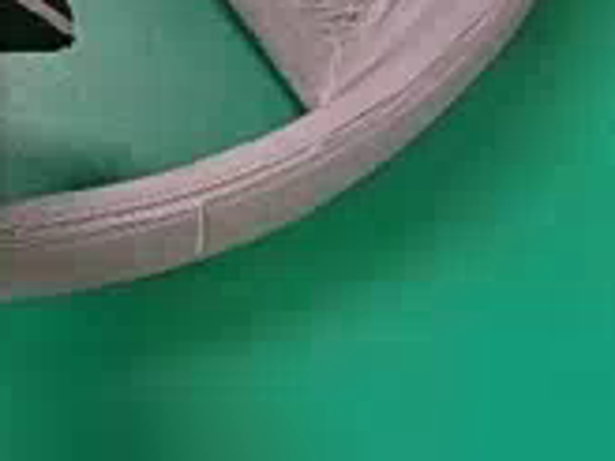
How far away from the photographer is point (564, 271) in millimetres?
251

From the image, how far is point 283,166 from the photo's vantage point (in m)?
0.18

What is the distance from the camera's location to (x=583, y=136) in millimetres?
260

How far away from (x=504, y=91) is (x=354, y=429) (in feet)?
0.38

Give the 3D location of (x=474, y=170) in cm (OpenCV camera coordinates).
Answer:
(5.3, -1.9, 25.5)

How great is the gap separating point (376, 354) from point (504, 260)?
5.0 centimetres

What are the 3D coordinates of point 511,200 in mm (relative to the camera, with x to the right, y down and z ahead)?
(65, -10, 254)

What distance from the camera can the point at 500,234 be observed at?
9.92 inches

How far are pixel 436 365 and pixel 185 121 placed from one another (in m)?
0.10

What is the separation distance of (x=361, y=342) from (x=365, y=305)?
0.01 meters

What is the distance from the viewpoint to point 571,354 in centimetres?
24.7

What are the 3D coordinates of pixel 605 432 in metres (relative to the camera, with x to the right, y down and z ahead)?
(0.094, 0.064, 0.242)

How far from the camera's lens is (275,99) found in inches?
9.82

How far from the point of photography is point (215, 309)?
0.798 ft

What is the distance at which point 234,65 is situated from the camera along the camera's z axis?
0.828 feet

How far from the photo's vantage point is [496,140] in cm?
25.7
